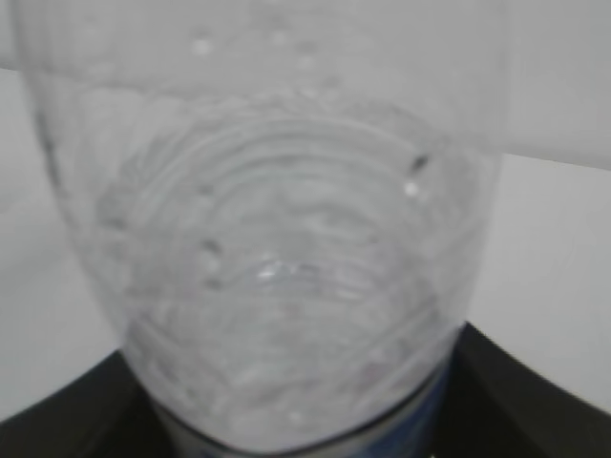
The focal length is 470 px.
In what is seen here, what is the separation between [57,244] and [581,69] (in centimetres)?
41.5

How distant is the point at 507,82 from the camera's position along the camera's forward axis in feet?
1.222

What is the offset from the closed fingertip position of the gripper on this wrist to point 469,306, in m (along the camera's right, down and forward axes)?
(0.099, 0.032, 0.165)

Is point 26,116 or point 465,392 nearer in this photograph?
point 465,392

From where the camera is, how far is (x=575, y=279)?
298mm

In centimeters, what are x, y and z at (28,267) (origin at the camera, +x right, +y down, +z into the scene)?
(-20.3, 4.1, 34.4)

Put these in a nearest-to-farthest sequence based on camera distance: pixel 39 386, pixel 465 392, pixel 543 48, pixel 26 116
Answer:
pixel 465 392 → pixel 39 386 → pixel 543 48 → pixel 26 116

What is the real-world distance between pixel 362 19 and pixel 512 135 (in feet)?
0.537

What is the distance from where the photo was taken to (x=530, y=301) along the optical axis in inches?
11.33

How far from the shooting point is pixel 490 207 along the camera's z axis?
356 millimetres

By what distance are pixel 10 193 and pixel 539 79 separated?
0.455 m

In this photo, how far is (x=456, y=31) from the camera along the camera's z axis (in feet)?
1.148

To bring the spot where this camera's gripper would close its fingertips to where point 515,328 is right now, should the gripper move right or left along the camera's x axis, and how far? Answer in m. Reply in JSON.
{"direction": "right", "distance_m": 0.121}

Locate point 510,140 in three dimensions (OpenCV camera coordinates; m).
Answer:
(0.176, -0.062, 0.409)

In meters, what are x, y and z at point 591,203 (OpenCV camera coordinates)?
(0.211, -0.006, 0.352)

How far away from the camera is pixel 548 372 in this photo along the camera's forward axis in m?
0.251

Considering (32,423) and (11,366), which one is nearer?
(32,423)

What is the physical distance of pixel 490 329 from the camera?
274mm

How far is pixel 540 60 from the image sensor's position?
35.7 centimetres

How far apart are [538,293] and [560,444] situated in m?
0.258

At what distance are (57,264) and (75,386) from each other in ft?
0.991

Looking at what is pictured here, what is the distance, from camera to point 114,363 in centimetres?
8.6

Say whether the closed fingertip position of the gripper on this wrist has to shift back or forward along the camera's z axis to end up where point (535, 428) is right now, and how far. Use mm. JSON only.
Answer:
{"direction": "back", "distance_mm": 57}

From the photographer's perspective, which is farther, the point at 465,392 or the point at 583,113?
the point at 583,113

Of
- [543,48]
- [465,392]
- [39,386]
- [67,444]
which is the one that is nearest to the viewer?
[67,444]

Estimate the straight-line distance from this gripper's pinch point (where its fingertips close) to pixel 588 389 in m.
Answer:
0.200

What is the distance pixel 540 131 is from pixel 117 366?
15.59 inches
